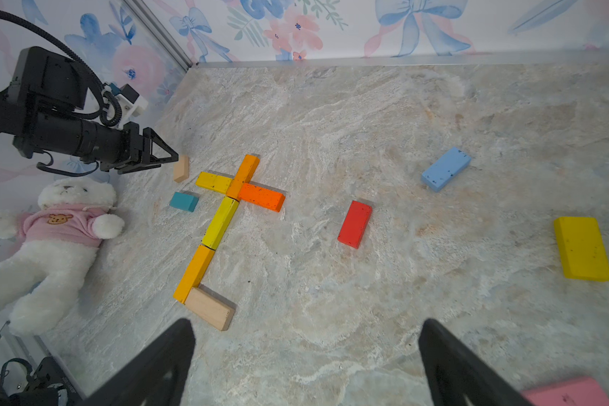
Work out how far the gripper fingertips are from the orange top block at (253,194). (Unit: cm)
The fingertips are 35.7 cm from the orange top block at (253,194).
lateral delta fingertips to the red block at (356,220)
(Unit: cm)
Approximately 6.6 cm right.
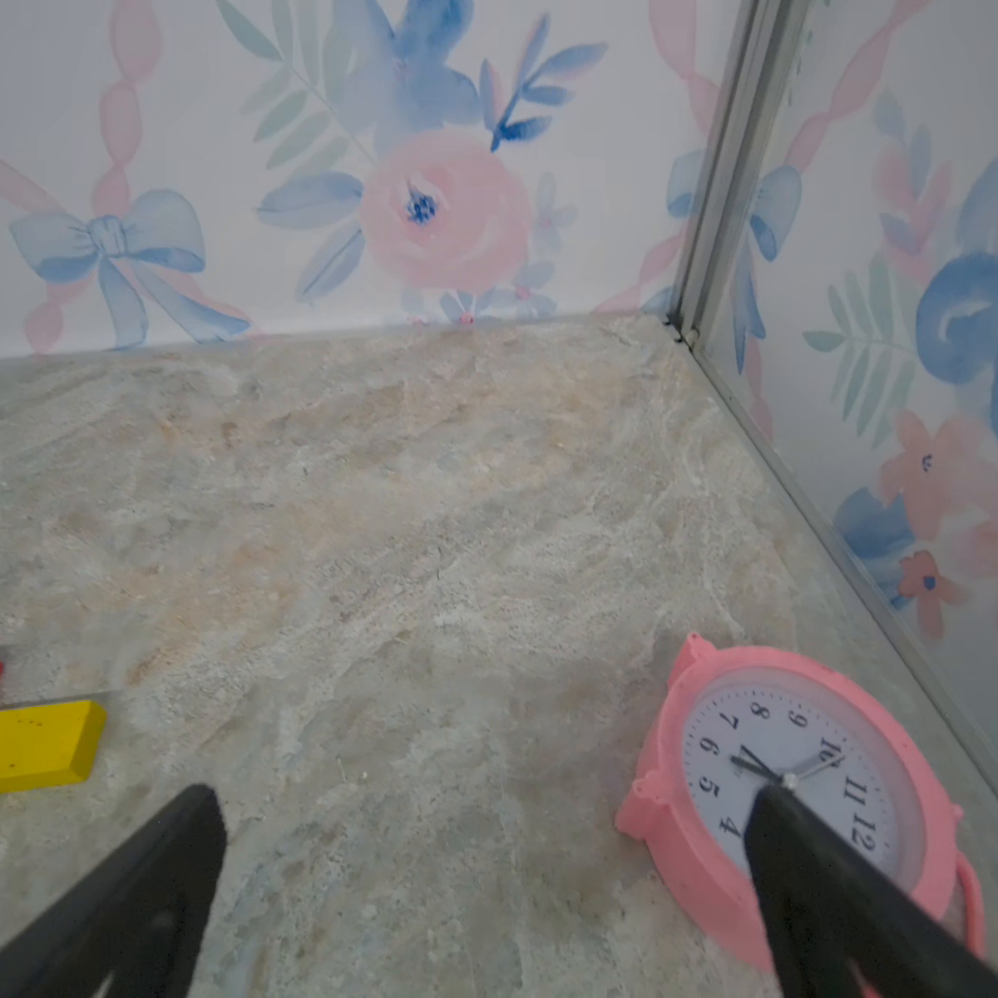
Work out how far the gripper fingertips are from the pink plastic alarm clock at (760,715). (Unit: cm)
The fingertips are 19.1 cm from the pink plastic alarm clock at (760,715).
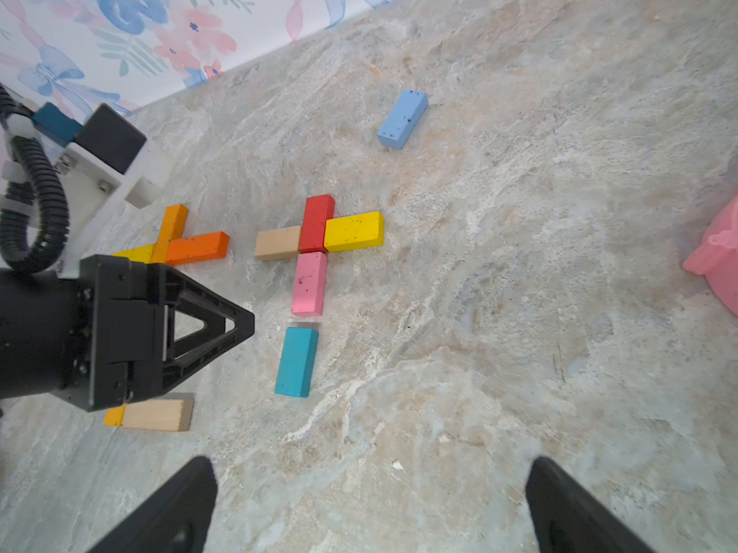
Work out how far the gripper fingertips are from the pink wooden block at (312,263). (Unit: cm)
The fingertips are 27.4 cm from the pink wooden block at (312,263).
